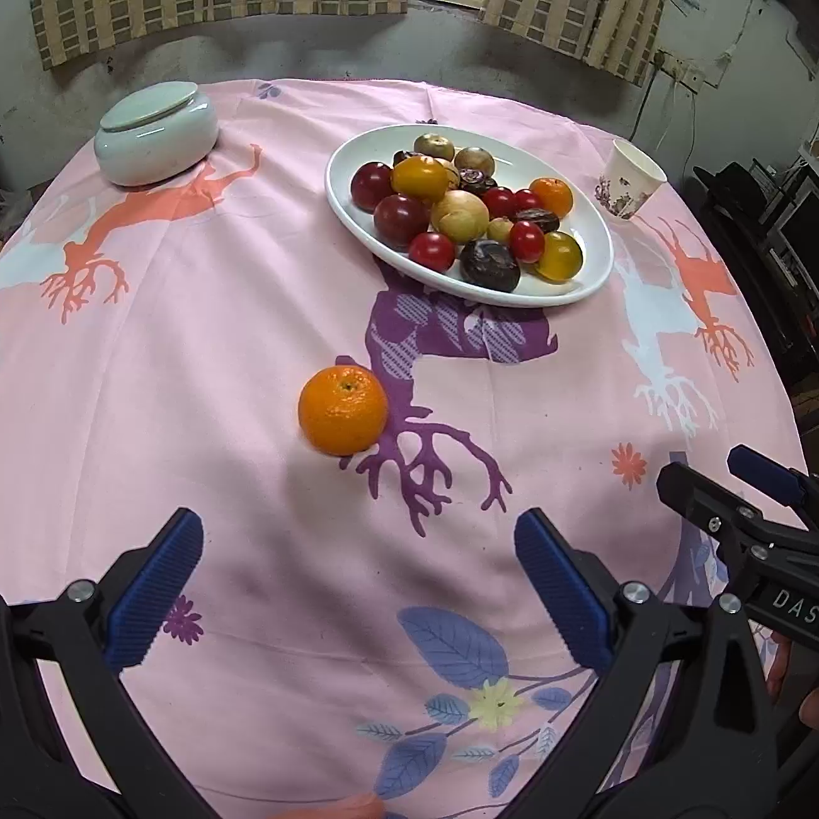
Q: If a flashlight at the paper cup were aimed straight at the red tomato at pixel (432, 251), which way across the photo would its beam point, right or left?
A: left
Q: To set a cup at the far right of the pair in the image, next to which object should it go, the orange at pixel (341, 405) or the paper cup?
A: the paper cup
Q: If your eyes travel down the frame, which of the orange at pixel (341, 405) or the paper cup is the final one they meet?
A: the orange
